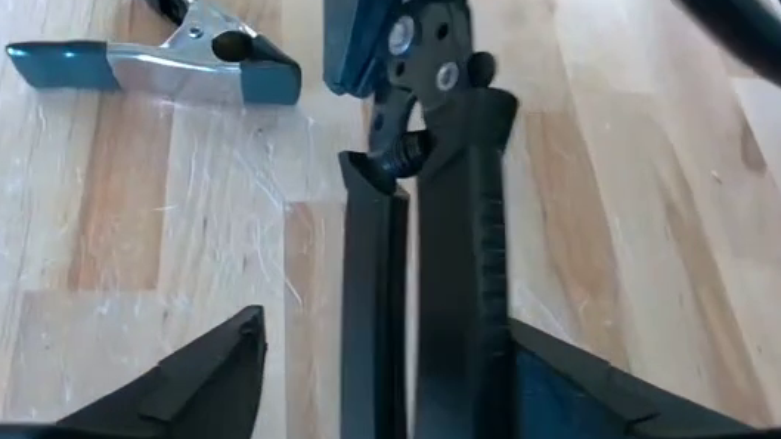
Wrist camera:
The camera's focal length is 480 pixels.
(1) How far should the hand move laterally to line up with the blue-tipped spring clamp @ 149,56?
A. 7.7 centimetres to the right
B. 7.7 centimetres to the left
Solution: B. 7.7 centimetres to the left
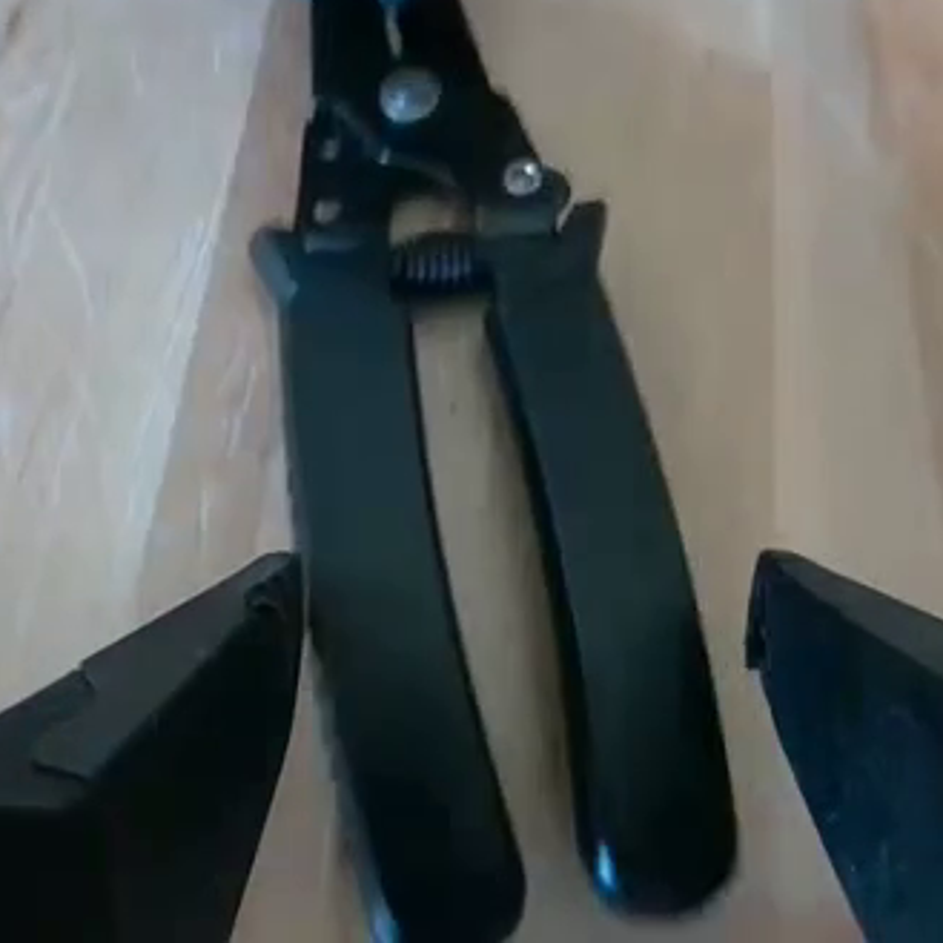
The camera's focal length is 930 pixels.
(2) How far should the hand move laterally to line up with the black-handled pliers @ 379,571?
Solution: 1.9 centimetres to the left
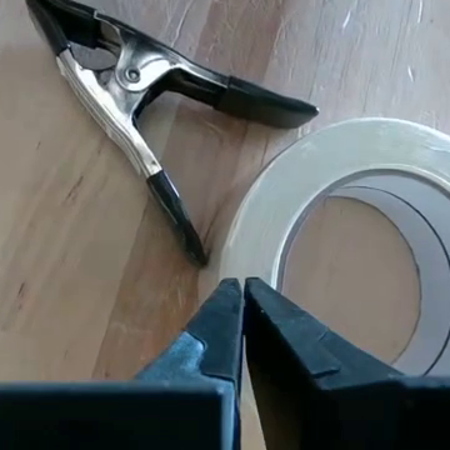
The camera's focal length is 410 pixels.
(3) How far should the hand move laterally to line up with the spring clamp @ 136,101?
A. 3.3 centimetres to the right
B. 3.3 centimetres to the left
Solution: B. 3.3 centimetres to the left
